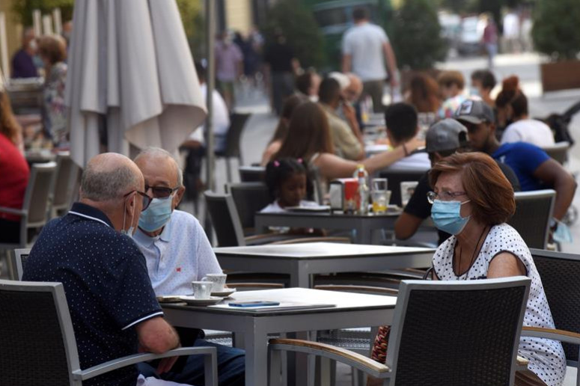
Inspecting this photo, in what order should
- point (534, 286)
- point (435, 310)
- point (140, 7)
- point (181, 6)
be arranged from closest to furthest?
point (435, 310) → point (534, 286) → point (140, 7) → point (181, 6)

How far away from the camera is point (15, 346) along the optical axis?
7.56 m

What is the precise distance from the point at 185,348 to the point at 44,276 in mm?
556

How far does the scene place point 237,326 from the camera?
8018 millimetres

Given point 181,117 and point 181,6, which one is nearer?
point 181,117

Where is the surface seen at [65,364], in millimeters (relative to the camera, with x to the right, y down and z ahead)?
(-689, 527, 7441)

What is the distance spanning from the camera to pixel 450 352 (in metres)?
7.38

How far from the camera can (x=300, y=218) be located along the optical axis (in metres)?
14.5

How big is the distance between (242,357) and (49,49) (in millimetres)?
14380

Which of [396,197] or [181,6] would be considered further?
[181,6]

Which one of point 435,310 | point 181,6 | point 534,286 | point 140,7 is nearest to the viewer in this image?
point 435,310

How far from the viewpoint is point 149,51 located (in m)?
13.7

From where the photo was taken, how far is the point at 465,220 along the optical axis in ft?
29.0

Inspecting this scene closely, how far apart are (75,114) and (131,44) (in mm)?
546

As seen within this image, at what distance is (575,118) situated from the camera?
4656 cm

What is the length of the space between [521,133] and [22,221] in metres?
3.99

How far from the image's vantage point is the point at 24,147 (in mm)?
22659

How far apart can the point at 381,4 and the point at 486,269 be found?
5952cm

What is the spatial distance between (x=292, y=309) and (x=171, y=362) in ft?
2.62

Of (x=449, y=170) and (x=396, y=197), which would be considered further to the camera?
(x=396, y=197)

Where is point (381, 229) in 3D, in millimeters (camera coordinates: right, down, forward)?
(547, 218, 14535)

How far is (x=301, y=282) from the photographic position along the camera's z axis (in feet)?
34.3

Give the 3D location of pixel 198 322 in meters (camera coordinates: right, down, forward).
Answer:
(-0.31, 0.44, 8.30)
